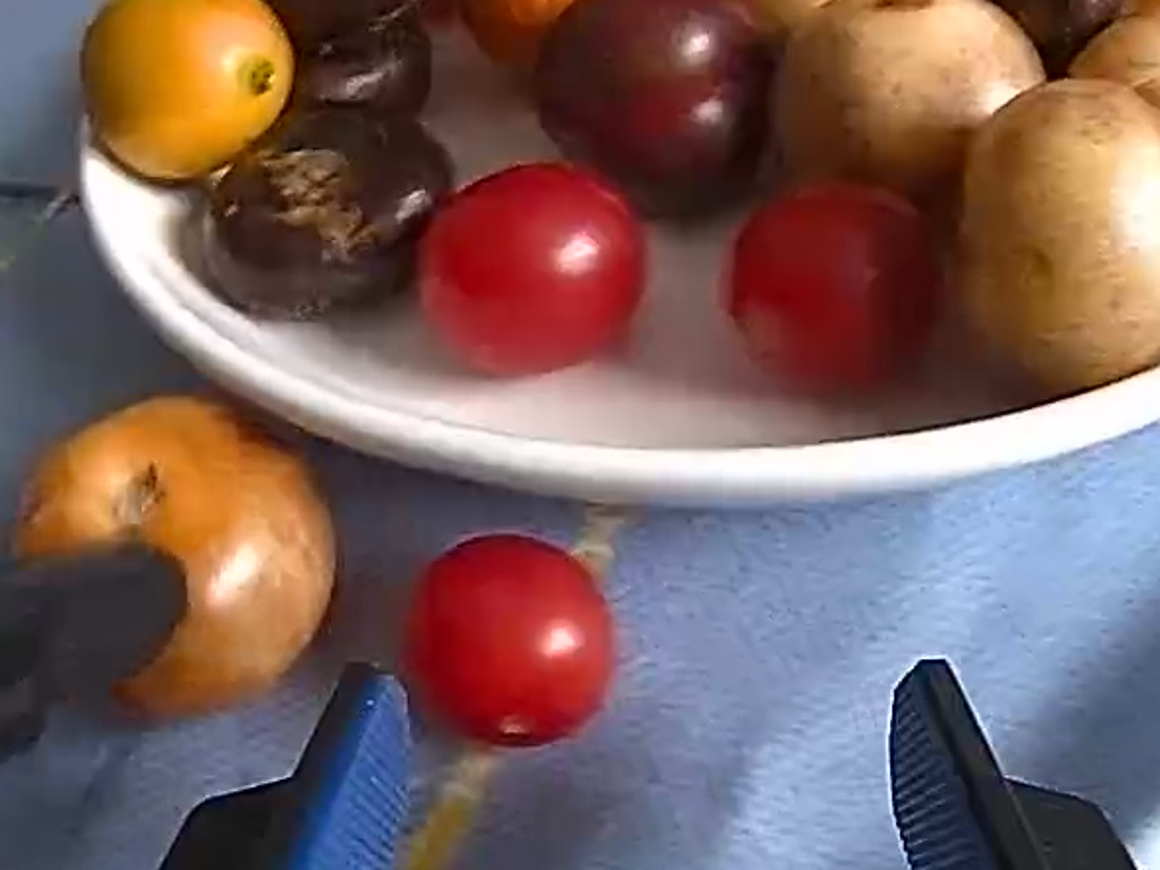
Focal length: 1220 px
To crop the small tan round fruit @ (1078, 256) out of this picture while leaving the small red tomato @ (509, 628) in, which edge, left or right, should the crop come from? right
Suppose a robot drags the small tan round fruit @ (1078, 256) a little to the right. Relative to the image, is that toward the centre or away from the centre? away from the centre
